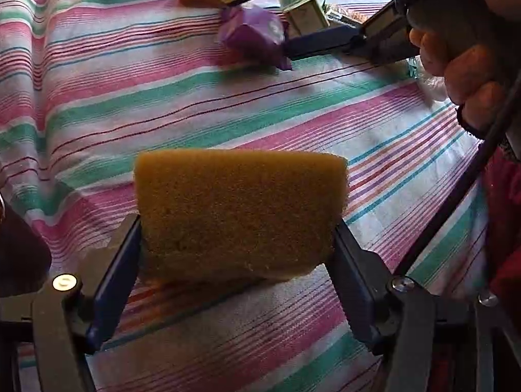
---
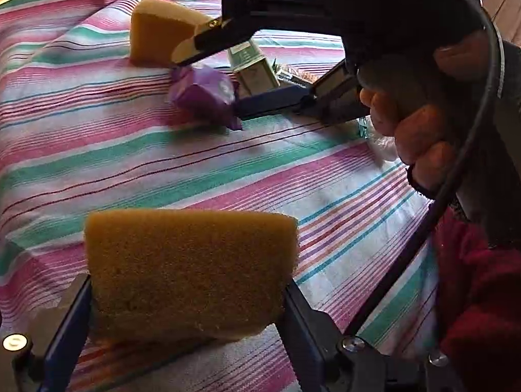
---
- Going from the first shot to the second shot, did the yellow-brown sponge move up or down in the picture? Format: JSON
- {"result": "down"}
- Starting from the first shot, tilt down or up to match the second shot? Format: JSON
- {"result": "up"}
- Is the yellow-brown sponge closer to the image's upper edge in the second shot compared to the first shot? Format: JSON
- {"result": "no"}
